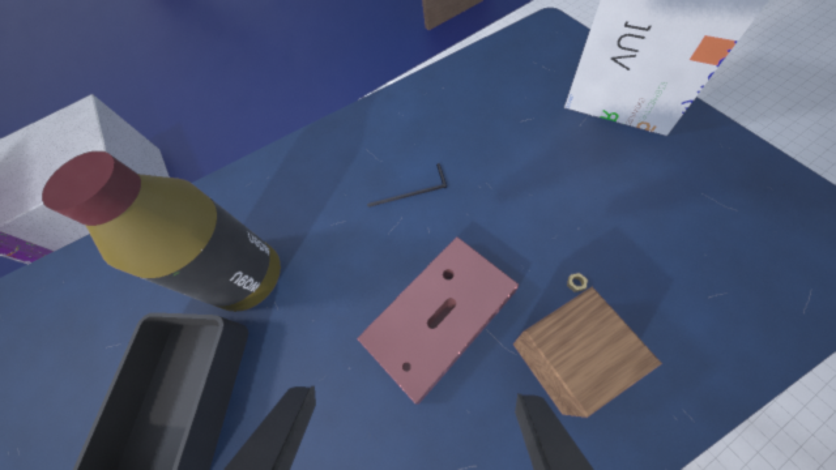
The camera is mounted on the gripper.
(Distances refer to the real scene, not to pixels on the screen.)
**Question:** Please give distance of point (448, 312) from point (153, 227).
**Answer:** 0.158 meters.

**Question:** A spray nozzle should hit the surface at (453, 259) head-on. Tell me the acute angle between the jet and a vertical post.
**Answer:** 0°.

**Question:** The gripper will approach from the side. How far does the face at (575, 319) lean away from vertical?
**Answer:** 90°.

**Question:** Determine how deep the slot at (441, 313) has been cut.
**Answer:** 0.013 meters.

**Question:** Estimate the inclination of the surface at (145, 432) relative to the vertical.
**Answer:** 90°.

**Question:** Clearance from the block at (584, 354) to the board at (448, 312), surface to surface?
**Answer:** 0.018 meters.

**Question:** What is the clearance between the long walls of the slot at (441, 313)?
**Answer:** 0.007 meters.

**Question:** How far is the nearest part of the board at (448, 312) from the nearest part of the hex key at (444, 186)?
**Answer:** 0.049 meters.

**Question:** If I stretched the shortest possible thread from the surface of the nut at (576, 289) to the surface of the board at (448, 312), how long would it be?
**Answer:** 0.031 meters.

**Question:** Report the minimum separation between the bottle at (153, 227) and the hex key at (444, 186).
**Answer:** 0.074 meters.

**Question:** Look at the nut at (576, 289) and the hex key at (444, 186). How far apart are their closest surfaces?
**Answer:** 0.104 meters.

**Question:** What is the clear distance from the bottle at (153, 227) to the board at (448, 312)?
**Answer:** 0.077 meters.

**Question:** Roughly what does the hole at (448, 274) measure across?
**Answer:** 0.007 meters.

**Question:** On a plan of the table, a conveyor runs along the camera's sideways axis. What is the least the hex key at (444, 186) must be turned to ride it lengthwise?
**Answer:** 12°.

